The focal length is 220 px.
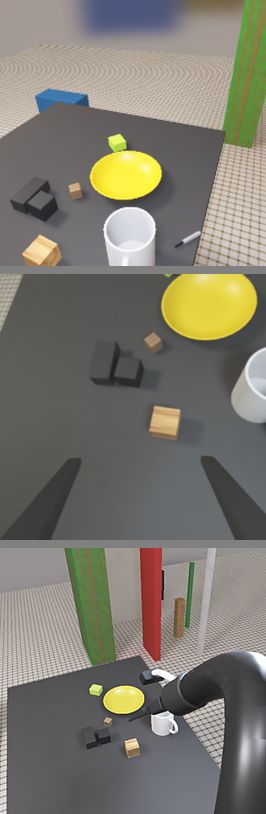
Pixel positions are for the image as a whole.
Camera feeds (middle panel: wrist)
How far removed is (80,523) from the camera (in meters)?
0.343

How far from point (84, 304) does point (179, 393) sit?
29.6 cm

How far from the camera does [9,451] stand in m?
0.409

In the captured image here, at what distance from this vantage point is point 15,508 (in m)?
0.373

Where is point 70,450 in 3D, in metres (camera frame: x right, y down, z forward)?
(-0.107, 0.075, 0.384)

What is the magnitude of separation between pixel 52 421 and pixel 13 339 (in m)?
0.228

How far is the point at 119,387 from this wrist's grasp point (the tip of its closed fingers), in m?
0.290

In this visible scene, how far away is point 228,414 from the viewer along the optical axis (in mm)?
347

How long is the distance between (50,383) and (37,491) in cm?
19.7

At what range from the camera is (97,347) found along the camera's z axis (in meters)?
0.403

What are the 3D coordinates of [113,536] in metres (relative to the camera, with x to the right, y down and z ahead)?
(-0.029, 0.189, 0.327)

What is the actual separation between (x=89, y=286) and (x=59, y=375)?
22.1cm

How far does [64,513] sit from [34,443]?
13.3 centimetres

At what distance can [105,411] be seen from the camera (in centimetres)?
39.4

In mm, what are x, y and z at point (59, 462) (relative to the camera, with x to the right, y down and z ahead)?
(-124, 95, 382)

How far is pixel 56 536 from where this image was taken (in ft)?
1.129

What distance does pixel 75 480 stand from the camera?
0.366 metres

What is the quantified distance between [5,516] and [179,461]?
29.8 cm

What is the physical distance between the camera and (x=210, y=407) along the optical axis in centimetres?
35.6
